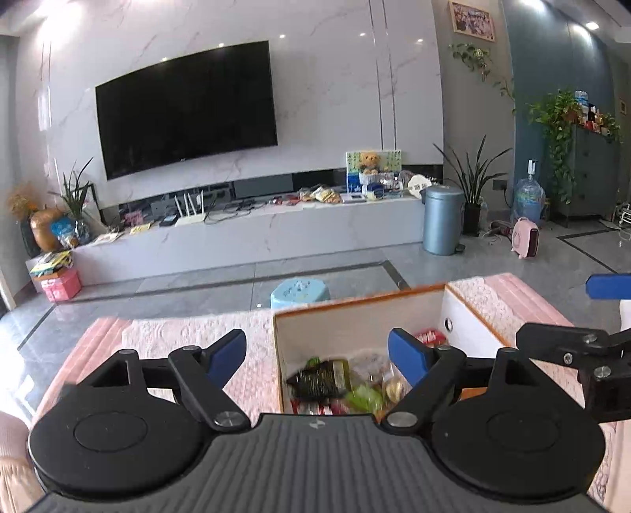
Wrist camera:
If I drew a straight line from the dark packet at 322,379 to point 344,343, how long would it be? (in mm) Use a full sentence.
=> Measured in 3D, the distance from the dark packet at 322,379 to point 344,343 is 88 millimetres.
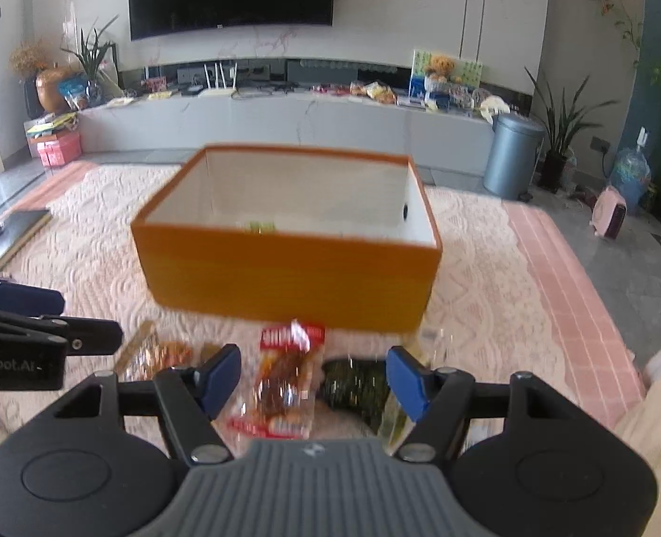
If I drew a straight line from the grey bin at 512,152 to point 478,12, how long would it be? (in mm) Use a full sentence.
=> Measured in 3D, the distance from the grey bin at 512,152 to point 478,12 is 790 millimetres.
